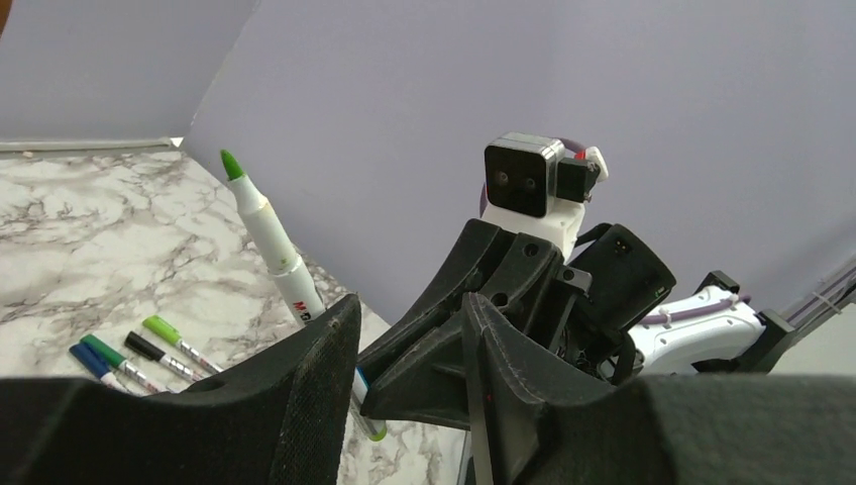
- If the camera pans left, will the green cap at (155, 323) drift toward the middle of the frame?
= yes
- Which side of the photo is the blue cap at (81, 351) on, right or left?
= left
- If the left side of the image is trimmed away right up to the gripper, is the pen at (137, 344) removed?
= yes
